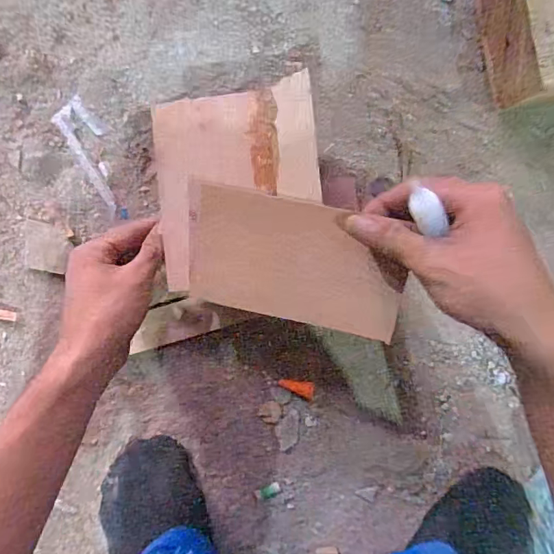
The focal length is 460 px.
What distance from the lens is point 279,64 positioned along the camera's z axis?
429 mm

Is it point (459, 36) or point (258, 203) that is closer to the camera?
point (258, 203)

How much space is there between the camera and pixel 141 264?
1.135 feet

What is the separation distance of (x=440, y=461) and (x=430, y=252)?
0.863 feet

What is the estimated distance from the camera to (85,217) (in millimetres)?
440

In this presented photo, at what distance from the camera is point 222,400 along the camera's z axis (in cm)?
44.0

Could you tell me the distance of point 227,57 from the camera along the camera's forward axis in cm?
43.1

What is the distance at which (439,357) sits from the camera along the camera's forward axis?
1.441 ft

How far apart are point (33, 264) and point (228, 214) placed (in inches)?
8.46

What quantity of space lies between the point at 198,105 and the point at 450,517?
436 mm

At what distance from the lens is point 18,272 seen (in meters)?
0.444

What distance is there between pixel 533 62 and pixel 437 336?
243 millimetres

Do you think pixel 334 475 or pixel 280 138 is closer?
pixel 280 138

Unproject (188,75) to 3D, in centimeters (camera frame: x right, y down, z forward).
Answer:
(-8.4, -19.1, 43.1)

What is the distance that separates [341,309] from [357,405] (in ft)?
0.454

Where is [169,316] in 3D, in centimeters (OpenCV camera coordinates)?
(-10.2, 3.7, 43.3)

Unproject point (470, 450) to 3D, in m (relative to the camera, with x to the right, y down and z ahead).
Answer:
(0.187, 0.168, 0.441)

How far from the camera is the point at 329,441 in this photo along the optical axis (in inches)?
17.37

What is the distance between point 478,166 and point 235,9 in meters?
0.272

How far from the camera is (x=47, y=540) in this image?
446 mm

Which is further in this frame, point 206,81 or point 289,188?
point 206,81
